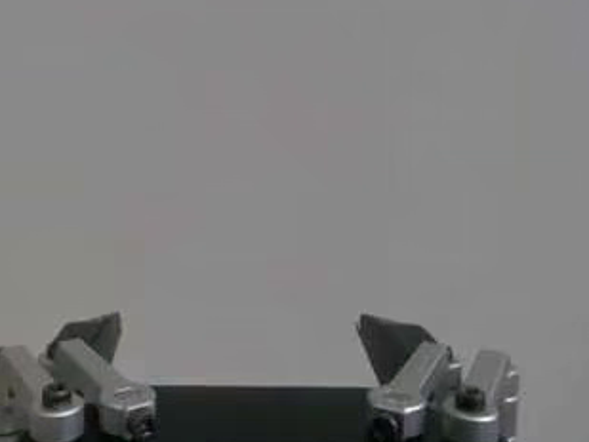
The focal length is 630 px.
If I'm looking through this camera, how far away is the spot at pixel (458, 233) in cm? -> 41.5 centimeters.
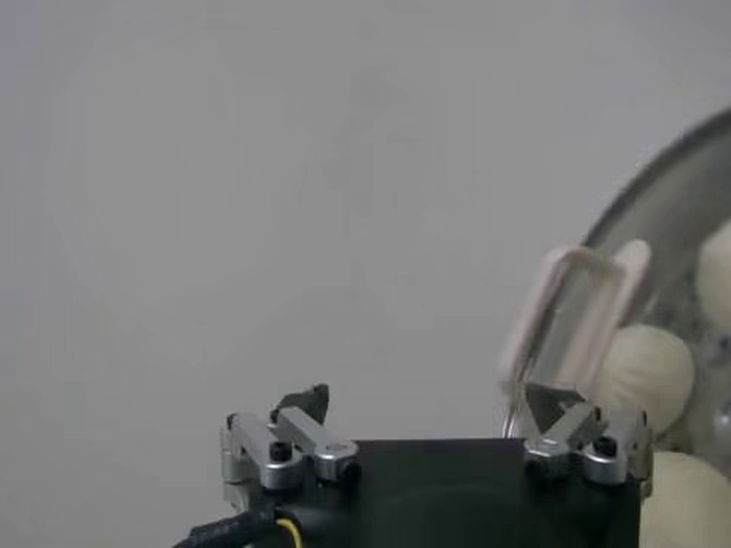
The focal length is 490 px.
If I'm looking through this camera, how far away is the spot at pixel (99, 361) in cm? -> 55.2 centimeters.
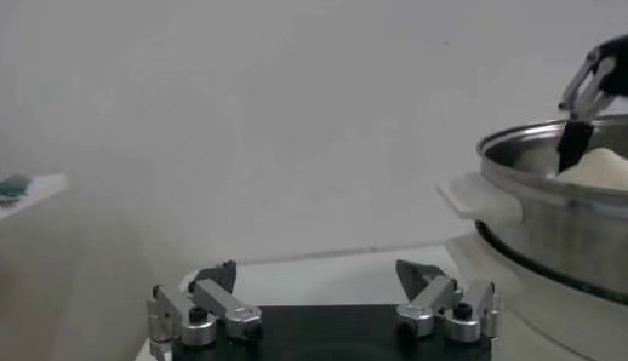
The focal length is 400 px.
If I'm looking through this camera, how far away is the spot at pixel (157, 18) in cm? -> 57.4 centimeters.
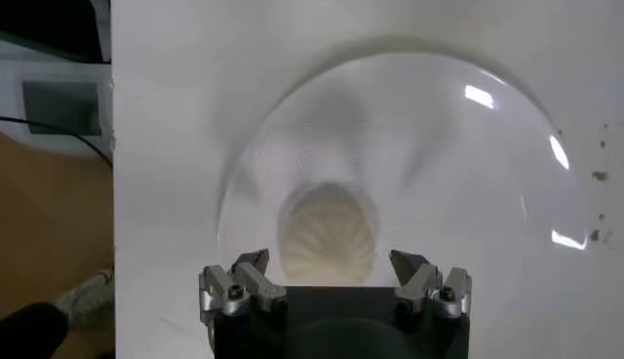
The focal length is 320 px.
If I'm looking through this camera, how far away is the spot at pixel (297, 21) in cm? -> 27.5 centimeters.
